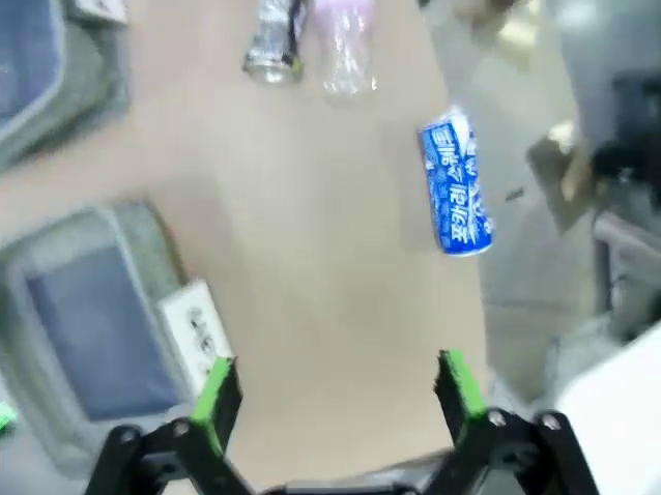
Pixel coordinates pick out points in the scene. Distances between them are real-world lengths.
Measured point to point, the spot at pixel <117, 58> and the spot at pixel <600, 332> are 207 centimetres apart.
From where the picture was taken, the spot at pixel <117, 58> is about 30 centimetres away.
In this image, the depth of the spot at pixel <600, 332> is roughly 150 centimetres.
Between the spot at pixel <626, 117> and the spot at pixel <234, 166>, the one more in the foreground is the spot at pixel <234, 166>.
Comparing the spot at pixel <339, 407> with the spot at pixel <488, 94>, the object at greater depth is the spot at pixel <488, 94>.
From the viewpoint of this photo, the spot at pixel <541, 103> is 128 centimetres away.
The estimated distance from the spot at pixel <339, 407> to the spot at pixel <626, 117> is 189 centimetres.
